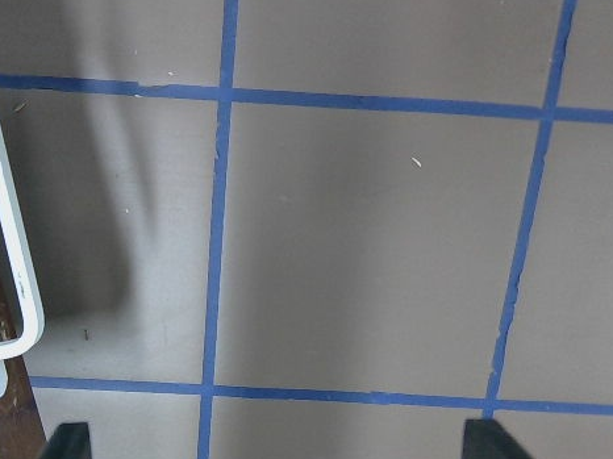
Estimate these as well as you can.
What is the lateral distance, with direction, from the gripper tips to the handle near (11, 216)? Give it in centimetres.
12.5 cm to the left
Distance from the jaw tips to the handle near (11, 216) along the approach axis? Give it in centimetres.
15.6 cm
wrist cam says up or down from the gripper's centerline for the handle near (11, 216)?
up
